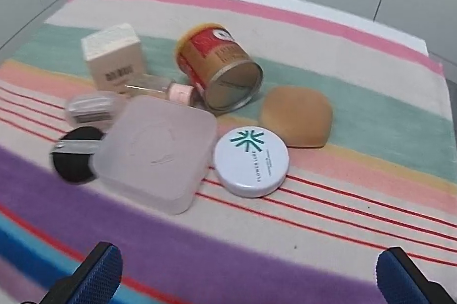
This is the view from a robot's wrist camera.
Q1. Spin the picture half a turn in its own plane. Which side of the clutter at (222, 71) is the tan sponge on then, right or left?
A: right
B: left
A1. B

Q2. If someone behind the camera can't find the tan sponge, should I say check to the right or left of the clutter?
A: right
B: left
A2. A

